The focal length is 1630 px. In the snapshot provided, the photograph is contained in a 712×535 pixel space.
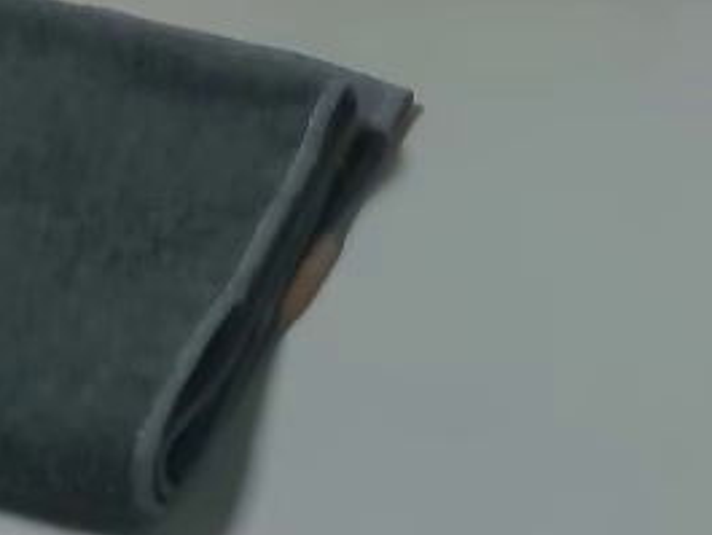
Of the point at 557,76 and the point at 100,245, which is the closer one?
the point at 100,245

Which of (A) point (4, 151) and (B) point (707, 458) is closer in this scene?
(B) point (707, 458)

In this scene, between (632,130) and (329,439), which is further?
(632,130)

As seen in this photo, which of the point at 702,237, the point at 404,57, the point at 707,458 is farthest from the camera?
the point at 404,57

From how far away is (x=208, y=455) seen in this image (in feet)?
1.424

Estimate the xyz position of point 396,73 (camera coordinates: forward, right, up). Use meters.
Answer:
(0.529, 0.013, 0.062)

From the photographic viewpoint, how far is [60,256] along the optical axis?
1.554 feet

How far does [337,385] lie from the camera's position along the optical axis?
1.478ft

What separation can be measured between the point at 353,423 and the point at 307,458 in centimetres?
1.6

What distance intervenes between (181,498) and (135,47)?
0.161 m

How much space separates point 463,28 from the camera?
54.2 centimetres

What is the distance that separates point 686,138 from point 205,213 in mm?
151

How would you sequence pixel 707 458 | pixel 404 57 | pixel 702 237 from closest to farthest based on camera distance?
pixel 707 458 → pixel 702 237 → pixel 404 57

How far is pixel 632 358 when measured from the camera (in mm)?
454

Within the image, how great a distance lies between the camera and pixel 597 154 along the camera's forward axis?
50.4 cm

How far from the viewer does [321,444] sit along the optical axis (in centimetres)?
43.8

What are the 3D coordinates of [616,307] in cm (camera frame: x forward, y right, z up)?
(46.6, 7.5, -1.2)

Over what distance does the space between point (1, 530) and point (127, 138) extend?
5.33 inches

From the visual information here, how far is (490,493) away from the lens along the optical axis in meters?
0.427

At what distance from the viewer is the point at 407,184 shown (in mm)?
498

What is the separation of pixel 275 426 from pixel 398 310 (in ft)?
0.172

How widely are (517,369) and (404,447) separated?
4.1cm

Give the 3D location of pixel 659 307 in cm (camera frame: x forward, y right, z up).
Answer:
(46.6, 8.7, -1.2)
